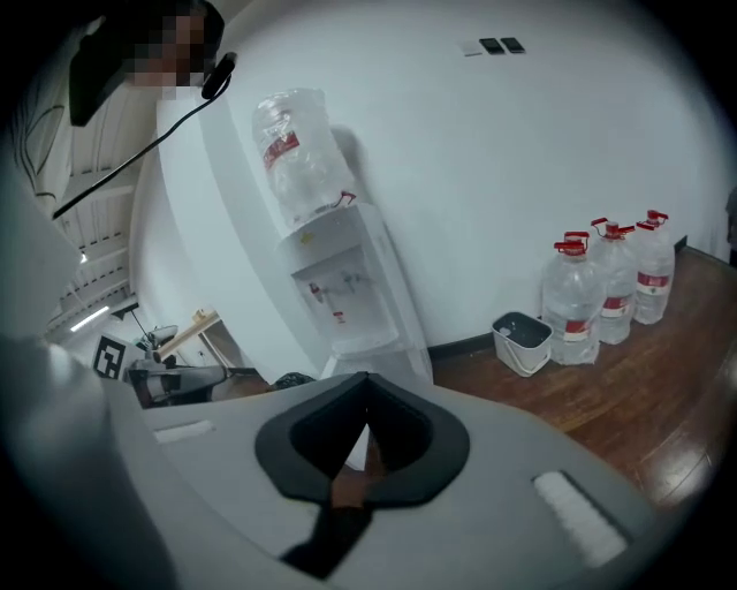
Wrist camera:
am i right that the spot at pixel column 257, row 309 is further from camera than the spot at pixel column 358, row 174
Yes
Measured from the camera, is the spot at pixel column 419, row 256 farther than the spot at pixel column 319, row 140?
Yes
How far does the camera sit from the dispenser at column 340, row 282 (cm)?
About 48.8 cm
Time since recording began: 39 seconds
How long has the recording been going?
39 seconds
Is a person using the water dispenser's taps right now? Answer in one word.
No
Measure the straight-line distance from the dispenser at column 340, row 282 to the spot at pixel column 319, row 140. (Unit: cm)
About 42.3 cm
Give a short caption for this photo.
Gripper facing a water cooler
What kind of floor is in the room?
Shiny brown wood-look floor
